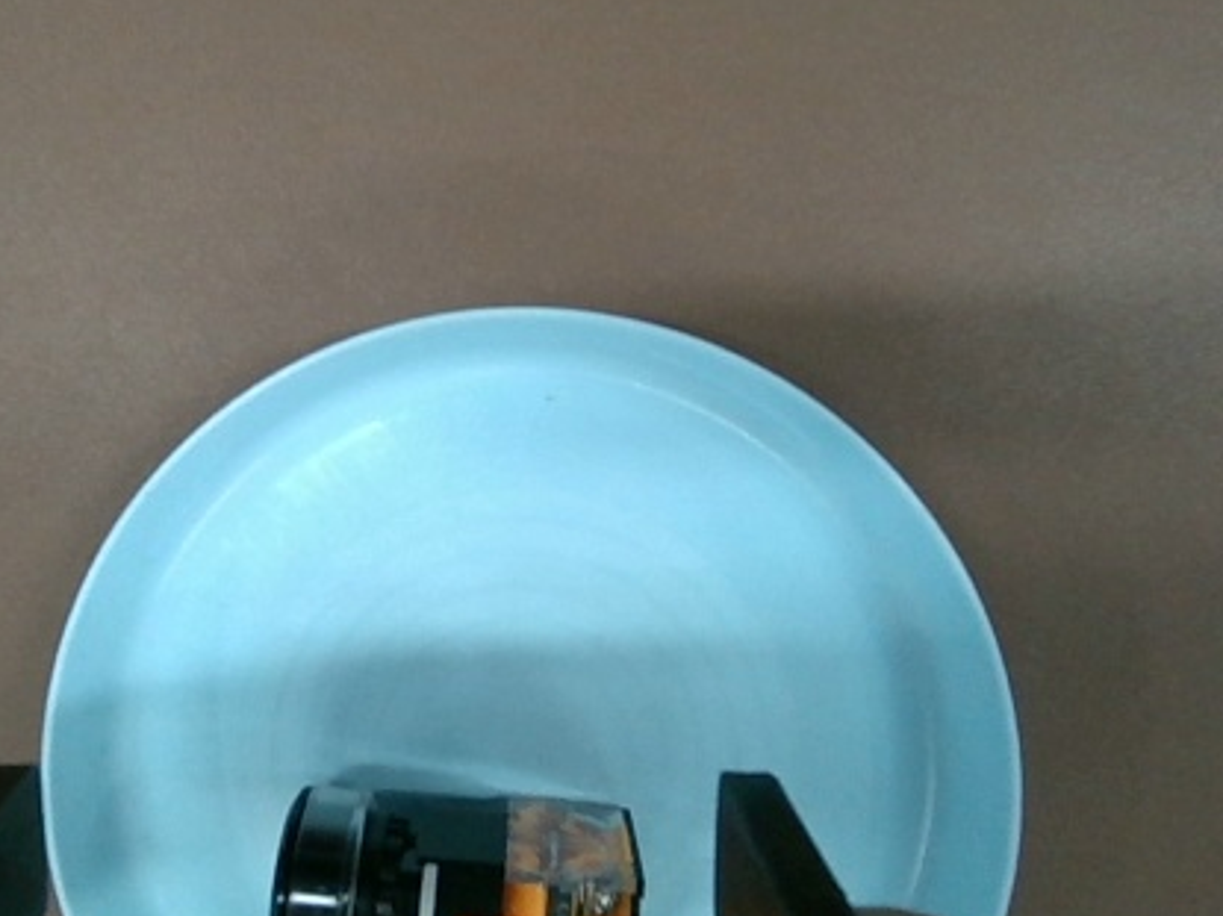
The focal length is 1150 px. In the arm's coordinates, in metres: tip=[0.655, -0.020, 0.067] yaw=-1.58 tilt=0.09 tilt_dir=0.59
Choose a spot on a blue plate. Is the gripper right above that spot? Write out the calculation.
Blue plate: at (555, 552)
Spot straight below the gripper: (418, 700)
Error right in the picture ≈ 0.029 m
Error up in the picture ≈ 0.031 m
Picture right, in the arm's axes = (cos(yaw), sin(yaw)) = (cos(-1.58), sin(-1.58)) = (-0.009, -1.000)
Picture up, in the arm's axes = (-sin(yaw), cos(yaw)) = (1.000, -0.009)
Move = error right × picture right + error up × picture up = 0.029 × (-0.009, -1.000) + 0.031 × (1.000, -0.009) = (0.031, -0.029) m
Target = tip + move = (0.655, -0.020) + (0.031, -0.029) = (0.686, -0.049) m
Distance to move = √(0.031² + (-0.029)²) = 0.042 m
Lined up (within 0.02 m)? 0.042 ≥ 0.02, so no
